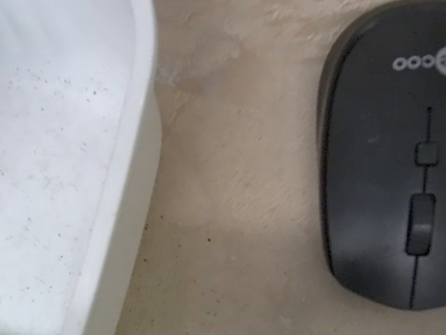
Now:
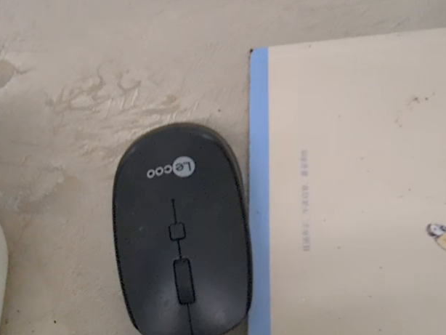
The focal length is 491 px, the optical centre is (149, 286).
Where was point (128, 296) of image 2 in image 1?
[331, 228]
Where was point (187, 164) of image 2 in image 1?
out of view
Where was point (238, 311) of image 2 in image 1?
out of view
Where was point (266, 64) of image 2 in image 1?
out of view
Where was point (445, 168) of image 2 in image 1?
out of view
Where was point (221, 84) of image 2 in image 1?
out of view
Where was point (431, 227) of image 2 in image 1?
out of view
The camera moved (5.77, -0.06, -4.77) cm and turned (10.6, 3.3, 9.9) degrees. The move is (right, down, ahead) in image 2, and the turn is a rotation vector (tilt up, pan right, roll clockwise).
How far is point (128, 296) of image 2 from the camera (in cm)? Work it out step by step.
In image 1: (331, 228)
Lens distortion: small
Corrected for the turn = (331, 228) rotated by (-10.6, -3.3, -9.9) degrees = (293, 292)
Parallax in x = 293 − 128 = 165 px
Pixels from centre = 293 − 149 = 144 px
Depth = (focal length × move right − pixels from centre × move ahead) ÷ parallax = (491 × 5.77 − 144 × (-4.77)) ÷ 165 = (2833.07 − (-686.88)) ÷ 165 = 3519.95 ÷ 165 = 21.3 cm
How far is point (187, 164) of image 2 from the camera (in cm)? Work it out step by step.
In image 1: out of view, so can't triangulate
Depth ≈ 21.0 cm
